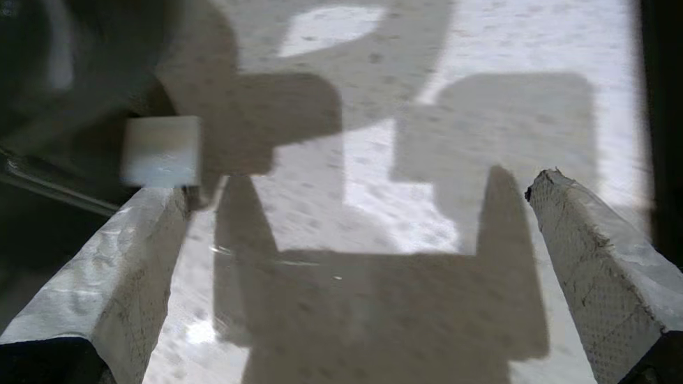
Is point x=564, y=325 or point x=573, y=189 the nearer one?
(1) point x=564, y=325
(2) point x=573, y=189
2
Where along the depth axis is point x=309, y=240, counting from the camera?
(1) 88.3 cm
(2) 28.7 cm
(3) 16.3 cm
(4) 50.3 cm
3
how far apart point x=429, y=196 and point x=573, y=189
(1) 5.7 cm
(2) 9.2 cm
1
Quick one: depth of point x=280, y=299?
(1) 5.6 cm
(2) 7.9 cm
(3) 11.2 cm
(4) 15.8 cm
4
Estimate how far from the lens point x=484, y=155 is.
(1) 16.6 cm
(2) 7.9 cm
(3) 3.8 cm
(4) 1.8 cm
1
